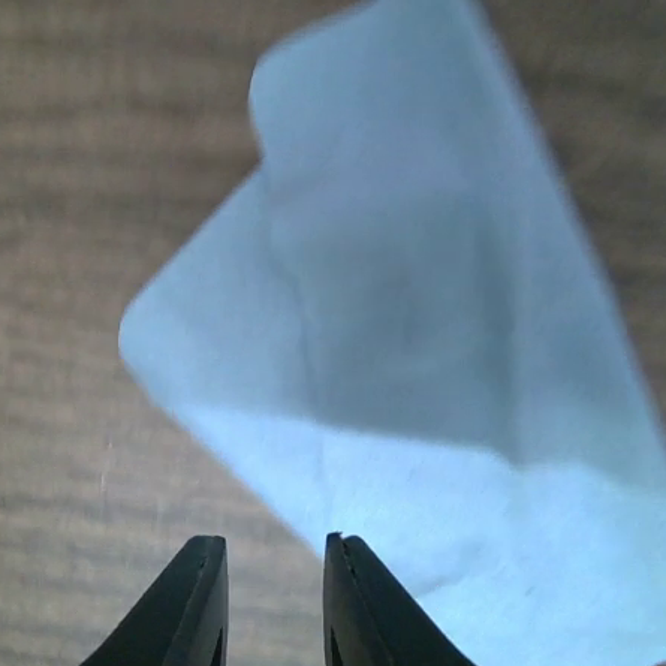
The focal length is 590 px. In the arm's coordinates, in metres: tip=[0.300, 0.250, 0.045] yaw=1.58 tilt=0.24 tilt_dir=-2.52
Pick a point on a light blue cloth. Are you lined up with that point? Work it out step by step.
Light blue cloth: at (385, 333)
Where the gripper would land: (296, 479)
Offset right in the picture ≈ 0.017 m
Offset up in the picture ≈ 0.034 m
Picture right, in the arm's axes = (cos(yaw), sin(yaw)) = (cos(1.58), sin(1.58)) = (-0.009, 1.000)
Picture up, in the arm's axes = (-sin(yaw), cos(yaw)) = (-1.000, -0.009)
Move = offset right × picture right + offset up × picture up = 0.017 × (-0.009, 1.000) + 0.034 × (-1.000, -0.009) = (-0.034, 0.017) m
Goal = tip + move = (0.300, 0.250) + (-0.034, 0.017) = (0.266, 0.267) m
Length of the move = √((-0.034)² + 0.017²) = 0.038 m
Lined up (within 0.02 m)? 0.038 ≥ 0.02, so no
